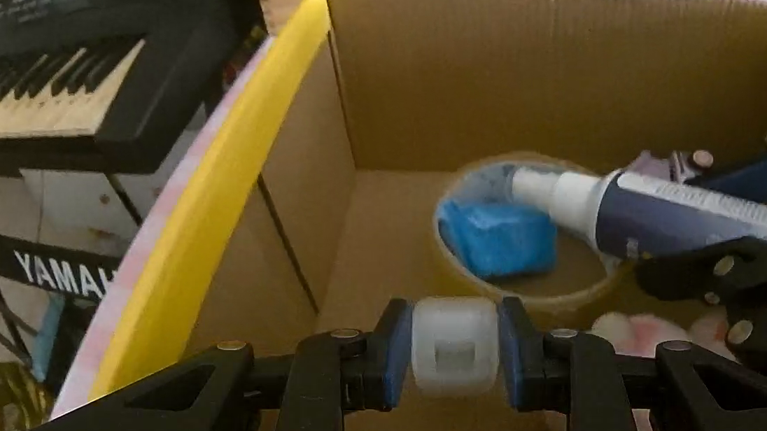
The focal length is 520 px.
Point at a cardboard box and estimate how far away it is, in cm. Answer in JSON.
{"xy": [549, 73], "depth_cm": 23.6}
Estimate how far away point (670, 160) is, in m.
0.242
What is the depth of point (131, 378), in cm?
9.5
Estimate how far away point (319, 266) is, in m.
0.229
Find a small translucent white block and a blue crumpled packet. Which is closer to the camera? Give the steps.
Small translucent white block: at (455, 356), depth ~ 11.9 cm
Blue crumpled packet: at (500, 244), depth ~ 22.2 cm
Depths: 11.9 < 22.2
Closer: small translucent white block
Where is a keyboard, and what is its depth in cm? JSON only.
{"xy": [59, 52], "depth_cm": 41.6}
